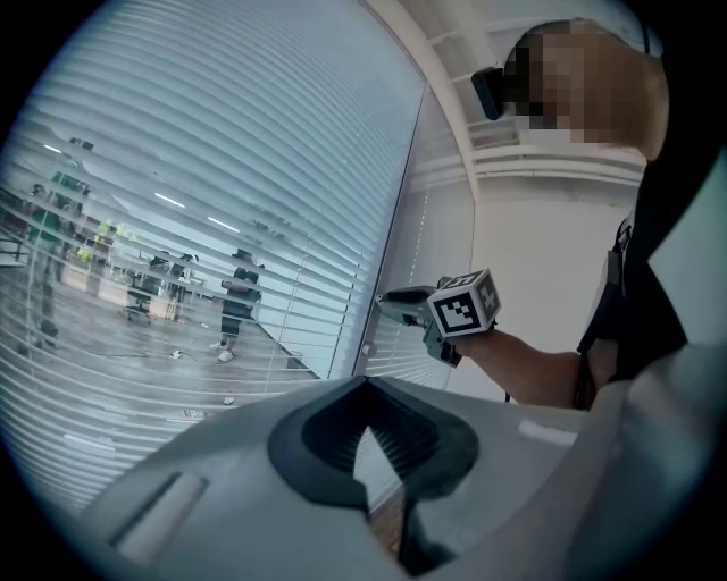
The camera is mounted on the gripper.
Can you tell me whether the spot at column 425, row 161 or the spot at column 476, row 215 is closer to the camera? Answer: spot at column 425, row 161
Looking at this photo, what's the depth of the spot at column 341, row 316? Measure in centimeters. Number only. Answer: 32.0
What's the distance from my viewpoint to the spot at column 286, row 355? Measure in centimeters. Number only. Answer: 24.2
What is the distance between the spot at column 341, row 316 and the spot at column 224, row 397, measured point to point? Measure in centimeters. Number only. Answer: 22.9
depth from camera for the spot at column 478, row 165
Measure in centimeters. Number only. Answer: 132.9
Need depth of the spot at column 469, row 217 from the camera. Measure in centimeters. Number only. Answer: 118.9
